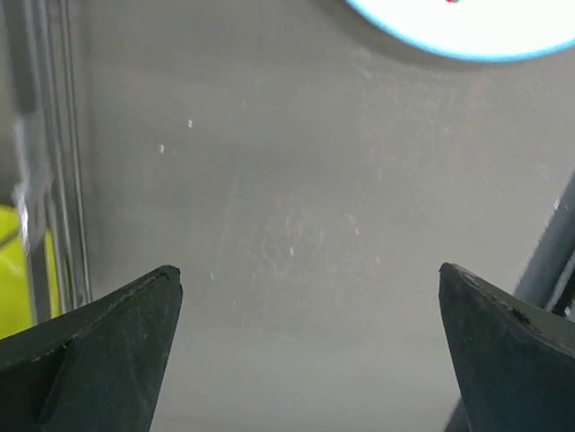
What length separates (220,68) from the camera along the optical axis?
224mm

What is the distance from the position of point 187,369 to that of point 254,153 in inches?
6.23

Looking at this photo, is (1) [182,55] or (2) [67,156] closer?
(1) [182,55]

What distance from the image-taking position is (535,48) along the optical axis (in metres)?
0.202

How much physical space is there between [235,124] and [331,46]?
6.3 cm

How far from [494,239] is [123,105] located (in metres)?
0.222

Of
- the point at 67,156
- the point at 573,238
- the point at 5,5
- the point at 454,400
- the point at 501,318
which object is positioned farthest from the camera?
the point at 454,400

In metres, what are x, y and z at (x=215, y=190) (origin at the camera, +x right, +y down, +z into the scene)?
(-0.040, -0.014, 0.250)

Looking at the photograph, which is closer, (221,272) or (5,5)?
(5,5)

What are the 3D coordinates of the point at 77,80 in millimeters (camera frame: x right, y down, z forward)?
(-105, -68, 227)

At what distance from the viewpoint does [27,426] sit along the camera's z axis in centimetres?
7.4

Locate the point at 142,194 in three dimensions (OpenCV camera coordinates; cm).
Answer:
(-8.1, -1.2, 25.1)

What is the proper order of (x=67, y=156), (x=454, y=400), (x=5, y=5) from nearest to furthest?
1. (x=5, y=5)
2. (x=67, y=156)
3. (x=454, y=400)

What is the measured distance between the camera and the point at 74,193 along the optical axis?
251mm

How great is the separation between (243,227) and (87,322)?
16.2 cm

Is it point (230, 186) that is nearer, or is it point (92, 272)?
point (230, 186)

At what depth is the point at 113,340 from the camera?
0.103 metres

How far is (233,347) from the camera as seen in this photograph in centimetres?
29.4

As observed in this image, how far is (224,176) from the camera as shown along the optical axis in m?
0.246

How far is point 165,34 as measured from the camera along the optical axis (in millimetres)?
218

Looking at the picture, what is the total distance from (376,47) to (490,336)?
0.162m

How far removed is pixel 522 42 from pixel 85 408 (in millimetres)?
222

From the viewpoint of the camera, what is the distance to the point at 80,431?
8.9 centimetres
